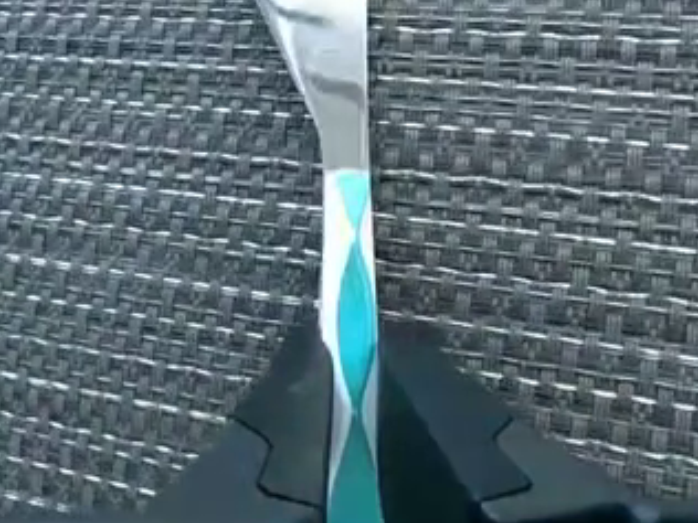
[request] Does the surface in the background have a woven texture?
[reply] Yes, it does.
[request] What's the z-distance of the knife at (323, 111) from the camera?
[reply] The distance between the camera and the knife at (323, 111) comes out to 112 mm.
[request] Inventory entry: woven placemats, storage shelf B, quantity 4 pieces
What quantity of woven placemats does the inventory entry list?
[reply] 4 pieces
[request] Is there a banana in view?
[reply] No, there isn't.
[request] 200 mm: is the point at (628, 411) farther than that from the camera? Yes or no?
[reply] no
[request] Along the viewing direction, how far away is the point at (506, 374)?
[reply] Relative to the camera, the point at (506, 374) sits at a depth of 107 mm.
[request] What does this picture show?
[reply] A metal utensil, with a teal and white patterned handle, is held between dark gripper fingers over a grey woven surface.
